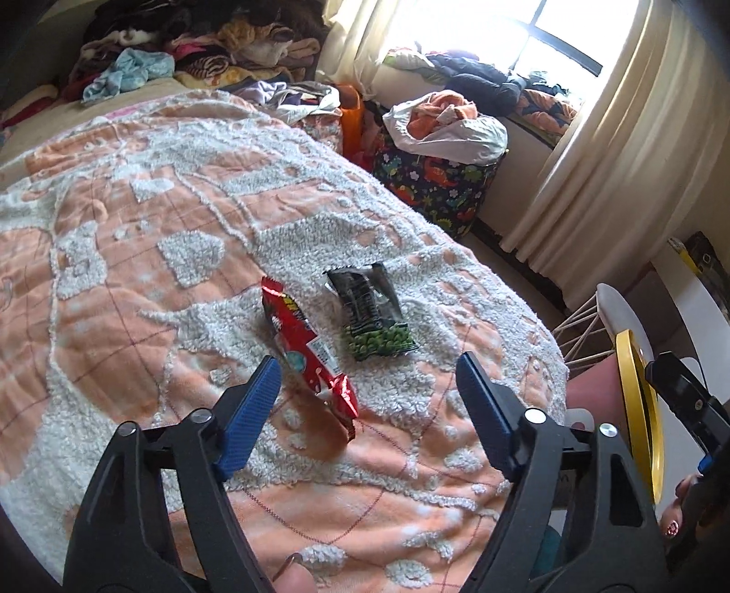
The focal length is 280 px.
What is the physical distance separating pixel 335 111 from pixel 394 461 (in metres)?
1.401

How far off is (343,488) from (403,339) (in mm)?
105

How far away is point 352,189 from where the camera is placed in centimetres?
28.6

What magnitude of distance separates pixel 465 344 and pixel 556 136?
4.271 feet

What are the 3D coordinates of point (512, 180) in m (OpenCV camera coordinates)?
(0.702, -0.522, 1.128)

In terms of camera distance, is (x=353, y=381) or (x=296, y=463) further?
(x=353, y=381)

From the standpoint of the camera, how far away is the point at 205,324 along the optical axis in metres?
0.149

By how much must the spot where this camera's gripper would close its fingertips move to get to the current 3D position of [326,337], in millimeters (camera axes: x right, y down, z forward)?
(-24, -4, 51)

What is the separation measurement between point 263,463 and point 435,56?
1.820 metres

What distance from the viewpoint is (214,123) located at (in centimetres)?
34.8

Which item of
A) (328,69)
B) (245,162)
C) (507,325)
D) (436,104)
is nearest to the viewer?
(507,325)

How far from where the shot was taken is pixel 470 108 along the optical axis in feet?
2.861

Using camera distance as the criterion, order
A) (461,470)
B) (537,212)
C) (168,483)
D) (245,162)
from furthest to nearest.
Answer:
1. (537,212)
2. (245,162)
3. (461,470)
4. (168,483)

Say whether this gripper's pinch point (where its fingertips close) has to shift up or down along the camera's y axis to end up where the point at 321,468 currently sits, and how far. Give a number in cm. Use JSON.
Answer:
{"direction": "down", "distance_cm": 5.9}

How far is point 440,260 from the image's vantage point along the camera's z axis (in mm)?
278

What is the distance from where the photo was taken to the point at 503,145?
90.4cm

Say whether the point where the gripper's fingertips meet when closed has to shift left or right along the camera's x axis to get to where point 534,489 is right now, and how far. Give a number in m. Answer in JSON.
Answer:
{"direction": "right", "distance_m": 0.038}

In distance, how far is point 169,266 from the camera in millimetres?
164

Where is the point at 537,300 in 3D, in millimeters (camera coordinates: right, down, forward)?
(874, 52, 1226)

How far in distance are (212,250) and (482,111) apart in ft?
4.377

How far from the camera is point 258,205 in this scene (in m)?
0.232

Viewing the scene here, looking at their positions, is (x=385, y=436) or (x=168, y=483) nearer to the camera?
(x=168, y=483)

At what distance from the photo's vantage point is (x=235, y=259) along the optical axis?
18.8 cm

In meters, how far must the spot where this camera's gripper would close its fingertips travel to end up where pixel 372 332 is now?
0.048

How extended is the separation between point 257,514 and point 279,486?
0.067ft

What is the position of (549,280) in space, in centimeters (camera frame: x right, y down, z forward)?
(94.7, -5.0, 121.5)

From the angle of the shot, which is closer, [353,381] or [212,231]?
[353,381]
